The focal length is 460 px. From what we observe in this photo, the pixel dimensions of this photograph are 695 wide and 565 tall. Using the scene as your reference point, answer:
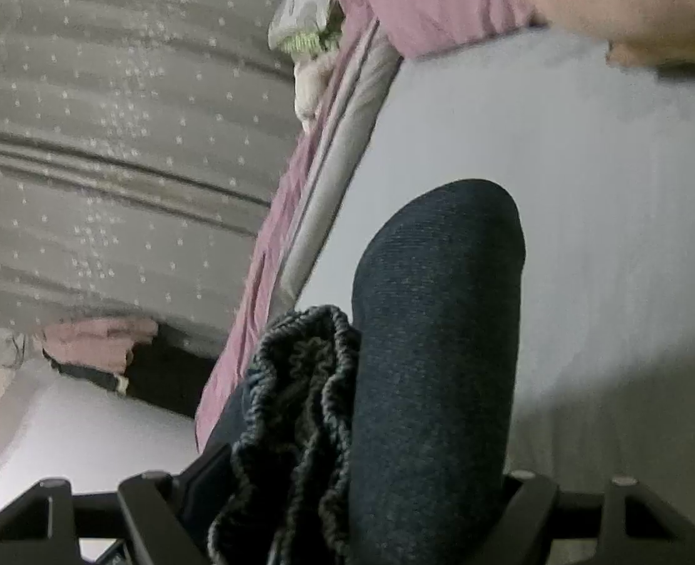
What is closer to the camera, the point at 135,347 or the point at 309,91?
the point at 309,91

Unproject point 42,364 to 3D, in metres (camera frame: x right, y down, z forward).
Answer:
(-2.061, 0.489, 2.633)

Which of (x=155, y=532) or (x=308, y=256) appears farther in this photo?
(x=308, y=256)

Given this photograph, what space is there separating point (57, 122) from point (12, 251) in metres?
0.879

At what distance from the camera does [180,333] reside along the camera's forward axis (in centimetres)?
277.6

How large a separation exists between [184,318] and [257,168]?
1012mm

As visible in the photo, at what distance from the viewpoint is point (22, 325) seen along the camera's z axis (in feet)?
8.534

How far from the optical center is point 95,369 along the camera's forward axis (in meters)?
2.492

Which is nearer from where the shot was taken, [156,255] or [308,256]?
[308,256]

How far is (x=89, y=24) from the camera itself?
1.982 meters

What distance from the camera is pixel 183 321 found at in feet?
8.957

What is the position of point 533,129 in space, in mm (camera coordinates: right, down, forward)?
(193, -165, 443)

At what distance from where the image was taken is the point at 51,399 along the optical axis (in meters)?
2.407

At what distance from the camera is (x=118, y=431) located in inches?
95.49

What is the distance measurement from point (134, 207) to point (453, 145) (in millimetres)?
2250

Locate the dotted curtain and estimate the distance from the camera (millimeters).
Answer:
(118, 163), 2316 millimeters

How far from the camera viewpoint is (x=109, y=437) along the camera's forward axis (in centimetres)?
235.6

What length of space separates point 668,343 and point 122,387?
282.6 cm
